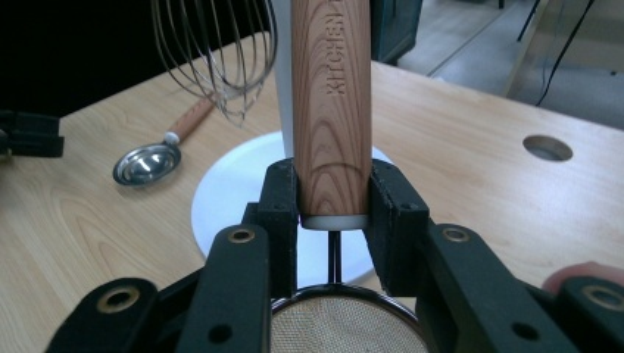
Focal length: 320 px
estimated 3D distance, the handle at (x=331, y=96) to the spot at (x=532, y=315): 6.9 centimetres
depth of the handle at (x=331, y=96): 9.4 centimetres
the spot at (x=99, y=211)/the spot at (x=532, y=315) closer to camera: The spot at (x=532, y=315)
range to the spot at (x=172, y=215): 31.3 centimetres
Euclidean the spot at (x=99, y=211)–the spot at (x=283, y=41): 25.9 centimetres
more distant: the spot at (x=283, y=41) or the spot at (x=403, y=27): The spot at (x=403, y=27)
